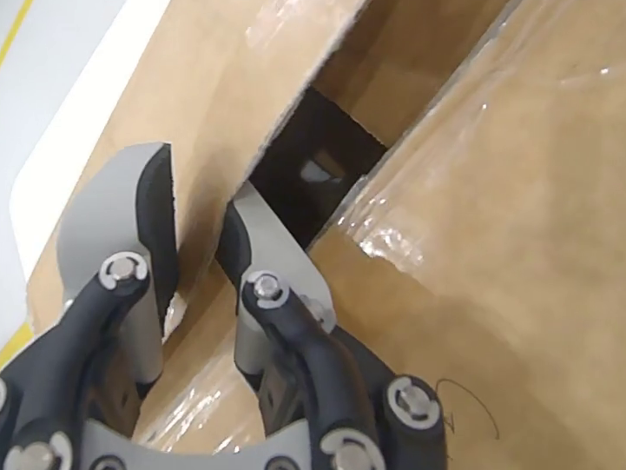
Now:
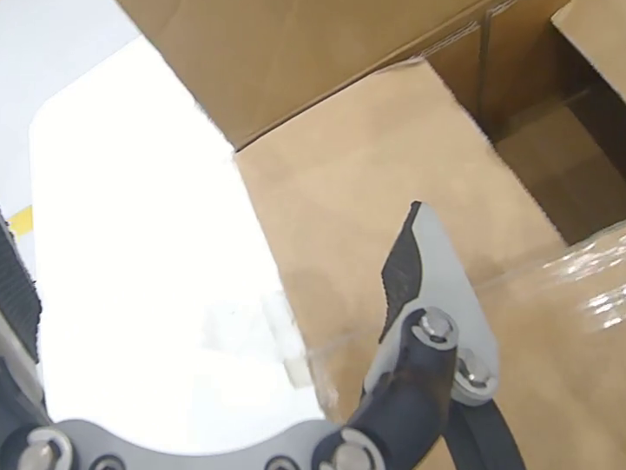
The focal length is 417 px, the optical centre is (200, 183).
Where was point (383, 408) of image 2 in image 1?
on the gripper
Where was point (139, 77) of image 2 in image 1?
[81, 133]
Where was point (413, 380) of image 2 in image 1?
on the gripper
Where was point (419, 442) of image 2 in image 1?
on the gripper
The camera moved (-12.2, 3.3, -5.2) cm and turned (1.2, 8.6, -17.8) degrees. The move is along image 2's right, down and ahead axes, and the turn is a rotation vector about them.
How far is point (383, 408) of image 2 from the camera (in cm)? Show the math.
In image 1: it moves with the camera, so can't triangulate
Estimated depth: about 6.9 cm
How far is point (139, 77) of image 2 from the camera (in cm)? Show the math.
In image 1: (81, 133)
Lens distortion: small
Corrected for the turn = (81, 133) rotated by (-1.2, -8.6, 17.8) degrees = (33, 94)
Parallax in x = 33 - 139 = -106 px
Pixels from centre = 33 - 200 = -167 px
Depth = (focal length * move right - pixels from centre * move ahead) / parallax = (417 * (-12.2) - (-167) * (-5.2)) / (-106) = (-5087.4 - 868.4) / (-106) = -5955.8 / (-106) = 56.2 cm
